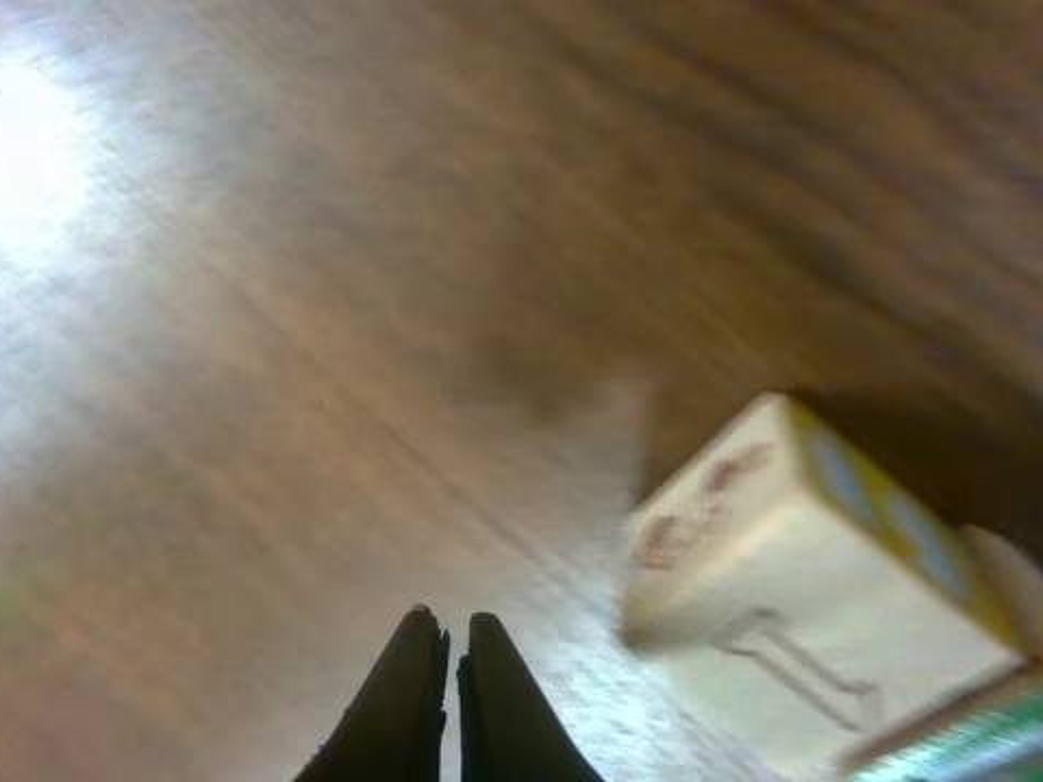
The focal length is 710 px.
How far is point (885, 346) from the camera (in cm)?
9.2
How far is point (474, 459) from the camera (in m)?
0.117
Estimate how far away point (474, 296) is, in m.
0.107
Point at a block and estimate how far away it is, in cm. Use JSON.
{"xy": [813, 615], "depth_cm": 7.7}
